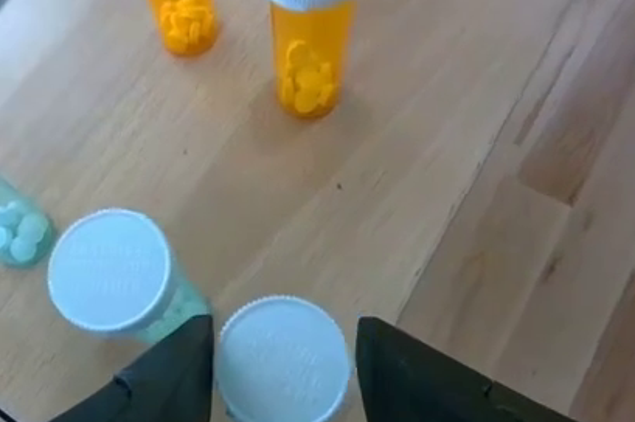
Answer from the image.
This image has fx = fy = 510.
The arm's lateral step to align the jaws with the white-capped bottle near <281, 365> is 0.4 cm left.
